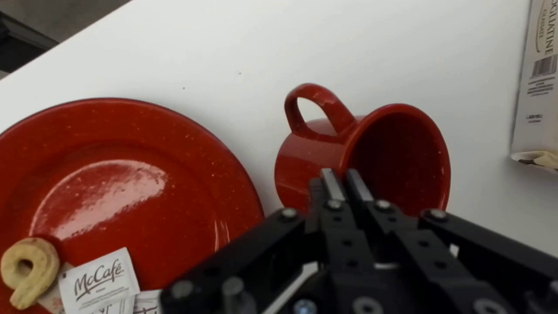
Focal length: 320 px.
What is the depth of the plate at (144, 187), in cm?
28.4
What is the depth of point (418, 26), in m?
0.31
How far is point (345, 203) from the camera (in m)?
0.13
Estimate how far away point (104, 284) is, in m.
0.28
